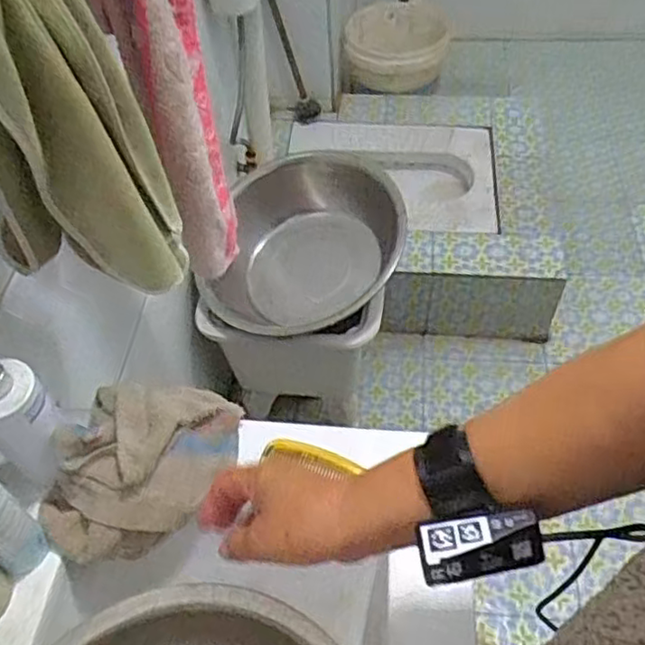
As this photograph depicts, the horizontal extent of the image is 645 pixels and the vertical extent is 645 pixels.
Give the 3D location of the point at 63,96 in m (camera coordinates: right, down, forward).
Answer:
(-0.181, -0.159, 0.461)

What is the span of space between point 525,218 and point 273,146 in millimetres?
649

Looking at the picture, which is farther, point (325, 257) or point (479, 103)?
point (479, 103)

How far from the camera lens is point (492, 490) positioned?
15.69 inches

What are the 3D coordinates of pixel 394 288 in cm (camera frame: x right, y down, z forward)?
(16.4, -7.7, 149.9)

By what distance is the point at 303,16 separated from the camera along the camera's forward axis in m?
1.65

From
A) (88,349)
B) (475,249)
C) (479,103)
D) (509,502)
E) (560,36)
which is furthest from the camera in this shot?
(560,36)

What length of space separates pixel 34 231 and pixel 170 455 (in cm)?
22.2

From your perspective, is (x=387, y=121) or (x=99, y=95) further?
(x=387, y=121)

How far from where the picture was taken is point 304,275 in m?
1.27

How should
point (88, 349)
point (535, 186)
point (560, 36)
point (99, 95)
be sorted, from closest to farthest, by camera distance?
point (99, 95)
point (88, 349)
point (535, 186)
point (560, 36)

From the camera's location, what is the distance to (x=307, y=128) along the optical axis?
1734mm

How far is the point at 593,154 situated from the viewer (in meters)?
1.94

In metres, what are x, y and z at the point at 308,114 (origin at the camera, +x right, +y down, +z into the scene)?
(-0.037, -0.555, 1.754)

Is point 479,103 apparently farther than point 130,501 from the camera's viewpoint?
Yes

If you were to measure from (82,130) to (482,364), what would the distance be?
1234 mm

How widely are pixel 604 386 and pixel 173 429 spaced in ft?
1.20

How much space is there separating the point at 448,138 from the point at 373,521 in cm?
145.5

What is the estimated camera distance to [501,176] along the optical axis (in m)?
1.62

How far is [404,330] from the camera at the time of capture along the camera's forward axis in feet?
5.28

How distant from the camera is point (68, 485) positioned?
0.57 m

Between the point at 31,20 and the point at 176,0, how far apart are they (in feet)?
0.86

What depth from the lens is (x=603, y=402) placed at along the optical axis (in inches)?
14.32
